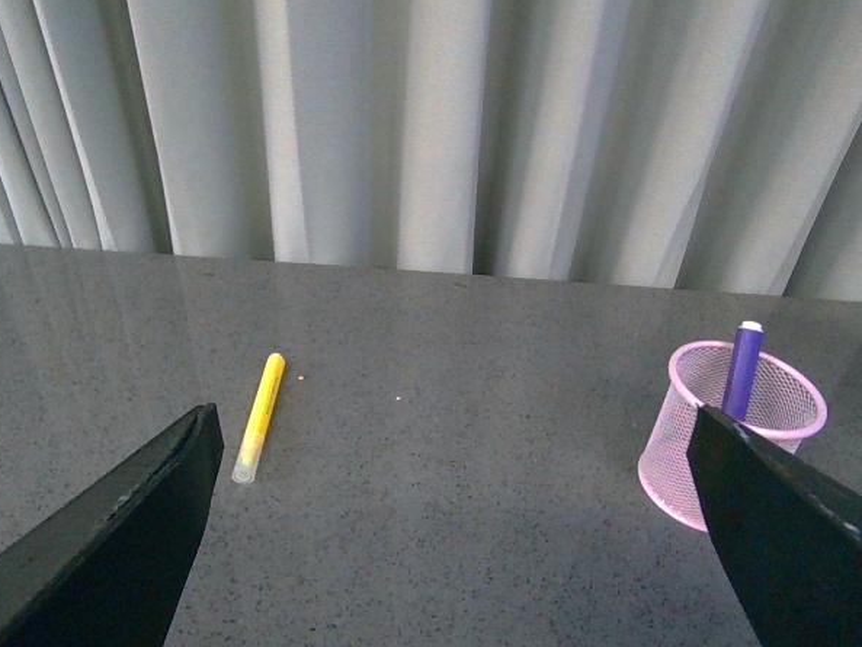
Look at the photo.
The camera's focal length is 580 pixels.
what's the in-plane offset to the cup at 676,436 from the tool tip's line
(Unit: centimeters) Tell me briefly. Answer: Just 17.2 cm right and 18.9 cm down.
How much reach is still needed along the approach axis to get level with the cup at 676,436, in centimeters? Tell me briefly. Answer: Approximately 20.2 cm.
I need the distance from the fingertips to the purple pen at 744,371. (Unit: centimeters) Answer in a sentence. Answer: It measures 35.1 cm.
